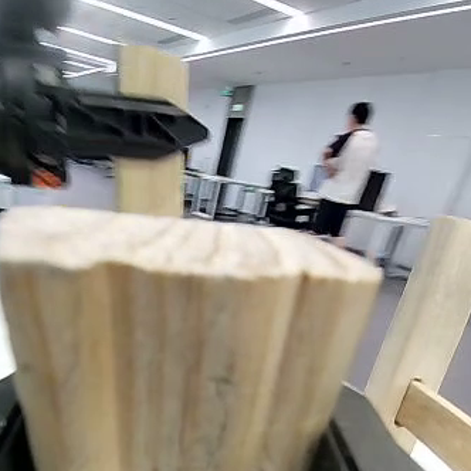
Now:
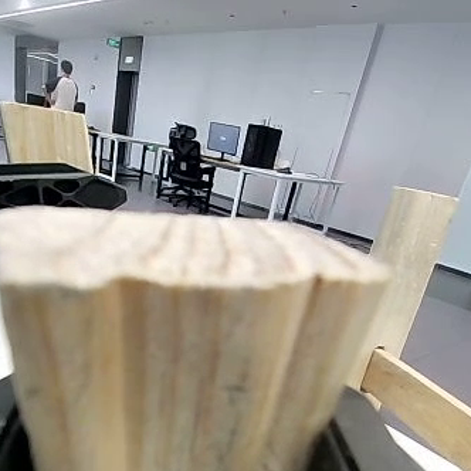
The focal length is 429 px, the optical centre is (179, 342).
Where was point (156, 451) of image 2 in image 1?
moved
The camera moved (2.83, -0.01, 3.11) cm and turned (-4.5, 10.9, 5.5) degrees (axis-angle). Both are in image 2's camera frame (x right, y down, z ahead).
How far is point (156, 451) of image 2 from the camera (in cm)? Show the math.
Same point in image 1: it moved, so can't triangulate
Depth ≈ 6.2 cm
